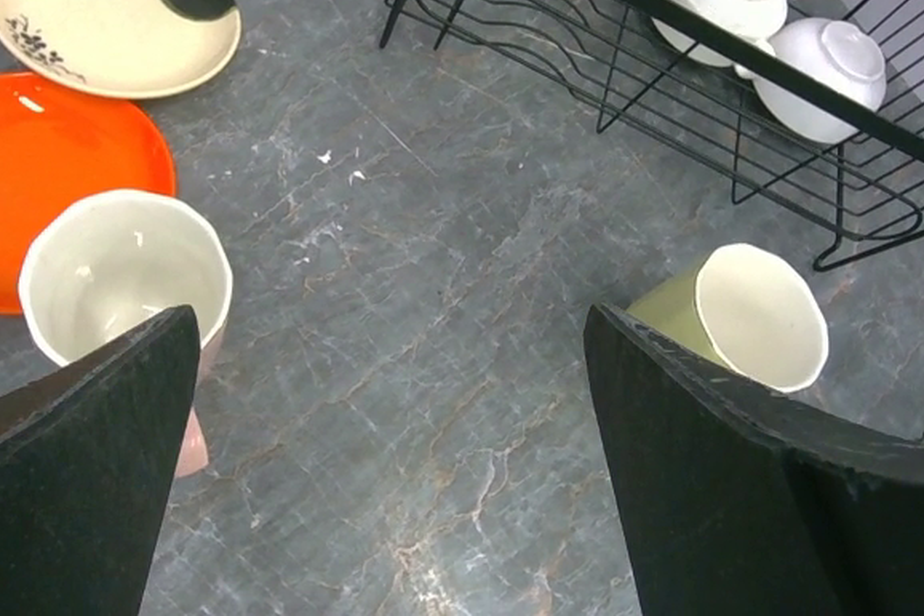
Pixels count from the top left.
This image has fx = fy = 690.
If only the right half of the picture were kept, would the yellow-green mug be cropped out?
No
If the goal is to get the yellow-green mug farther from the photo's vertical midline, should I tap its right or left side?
Left
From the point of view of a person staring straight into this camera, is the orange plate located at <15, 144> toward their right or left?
Right
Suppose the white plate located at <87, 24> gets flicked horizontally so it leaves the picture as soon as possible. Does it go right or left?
Left
